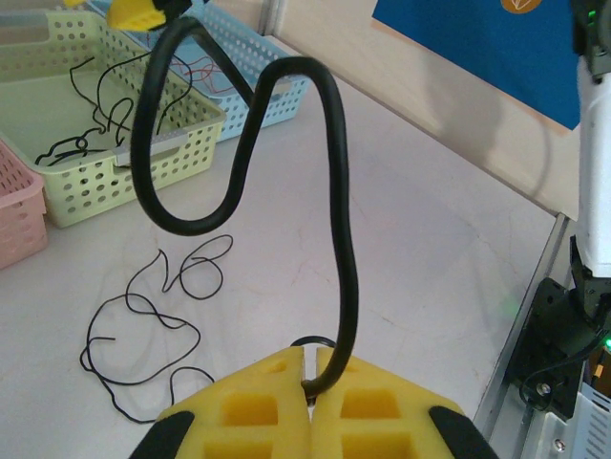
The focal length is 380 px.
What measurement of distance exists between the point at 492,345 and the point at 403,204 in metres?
0.225

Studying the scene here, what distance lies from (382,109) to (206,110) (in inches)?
16.28

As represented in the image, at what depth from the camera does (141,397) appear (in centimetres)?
28.9

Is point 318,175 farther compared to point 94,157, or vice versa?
point 318,175

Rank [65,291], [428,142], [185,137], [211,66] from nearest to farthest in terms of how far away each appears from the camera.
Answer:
[65,291] < [185,137] < [211,66] < [428,142]

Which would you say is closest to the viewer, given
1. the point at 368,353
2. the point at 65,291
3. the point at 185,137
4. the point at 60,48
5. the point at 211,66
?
the point at 65,291

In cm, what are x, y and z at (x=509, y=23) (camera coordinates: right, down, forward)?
(32.7, -33.0, 59.7)

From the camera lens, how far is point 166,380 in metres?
0.303

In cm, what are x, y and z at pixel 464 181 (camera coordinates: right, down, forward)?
(27.5, -8.3, 65.0)

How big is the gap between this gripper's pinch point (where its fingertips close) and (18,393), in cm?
28.6

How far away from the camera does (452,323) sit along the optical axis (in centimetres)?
42.5

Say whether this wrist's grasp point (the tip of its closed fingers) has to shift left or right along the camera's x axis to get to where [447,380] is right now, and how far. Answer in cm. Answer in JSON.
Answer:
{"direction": "right", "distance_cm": 14.0}

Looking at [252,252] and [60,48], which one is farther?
[60,48]

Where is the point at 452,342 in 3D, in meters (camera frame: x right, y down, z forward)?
(0.160, 0.124, 0.408)

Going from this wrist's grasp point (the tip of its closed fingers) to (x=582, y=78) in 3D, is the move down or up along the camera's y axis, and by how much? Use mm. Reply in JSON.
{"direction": "up", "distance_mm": 143}

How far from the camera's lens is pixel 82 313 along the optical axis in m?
0.320

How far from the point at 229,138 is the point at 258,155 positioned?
4.8 centimetres

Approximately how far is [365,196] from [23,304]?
1.347 feet

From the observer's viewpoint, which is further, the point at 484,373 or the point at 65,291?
the point at 484,373

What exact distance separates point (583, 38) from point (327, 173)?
1.120 ft

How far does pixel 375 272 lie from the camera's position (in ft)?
1.468

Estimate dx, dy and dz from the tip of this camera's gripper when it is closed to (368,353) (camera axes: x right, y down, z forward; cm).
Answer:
(6.0, 8.8, 27.7)

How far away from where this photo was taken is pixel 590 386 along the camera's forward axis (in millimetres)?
420

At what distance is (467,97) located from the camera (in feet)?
2.238

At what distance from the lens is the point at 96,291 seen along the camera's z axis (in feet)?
1.105

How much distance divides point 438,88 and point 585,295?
47.7cm

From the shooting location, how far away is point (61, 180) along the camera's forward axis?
322 mm
